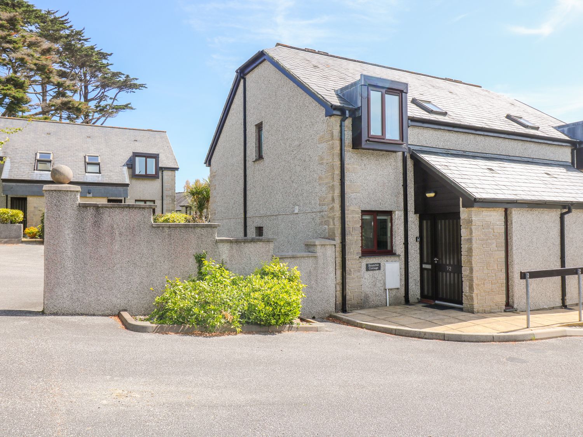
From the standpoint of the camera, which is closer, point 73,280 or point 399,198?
point 73,280

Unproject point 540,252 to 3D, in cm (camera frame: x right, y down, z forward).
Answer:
(610, 84, 1013)

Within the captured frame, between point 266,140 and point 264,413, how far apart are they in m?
9.68

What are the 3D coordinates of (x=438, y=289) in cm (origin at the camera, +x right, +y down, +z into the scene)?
(371, 180, 1041)

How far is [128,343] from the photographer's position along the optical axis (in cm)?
599

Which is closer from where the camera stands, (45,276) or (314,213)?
(45,276)

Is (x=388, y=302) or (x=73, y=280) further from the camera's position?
(x=388, y=302)

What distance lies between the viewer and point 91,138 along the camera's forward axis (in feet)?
90.7

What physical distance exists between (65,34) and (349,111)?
1459 inches

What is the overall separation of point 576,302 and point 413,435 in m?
9.72

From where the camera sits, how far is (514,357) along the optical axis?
6352mm

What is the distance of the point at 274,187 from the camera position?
1212cm

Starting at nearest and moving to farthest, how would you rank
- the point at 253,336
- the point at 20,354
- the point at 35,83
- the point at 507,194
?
the point at 20,354, the point at 253,336, the point at 507,194, the point at 35,83

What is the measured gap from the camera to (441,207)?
993 cm

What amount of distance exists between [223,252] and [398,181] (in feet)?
15.9

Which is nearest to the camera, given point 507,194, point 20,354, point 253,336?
point 20,354

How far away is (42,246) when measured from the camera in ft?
66.1

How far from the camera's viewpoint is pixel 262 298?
7.57m

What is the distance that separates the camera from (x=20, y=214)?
21938 millimetres

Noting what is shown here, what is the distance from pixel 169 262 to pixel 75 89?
1384 inches

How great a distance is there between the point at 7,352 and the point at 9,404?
1.73 m

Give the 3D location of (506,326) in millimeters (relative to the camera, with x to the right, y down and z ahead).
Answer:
(4182, 2104, 8047)

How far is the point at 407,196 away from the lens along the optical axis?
34.3 ft
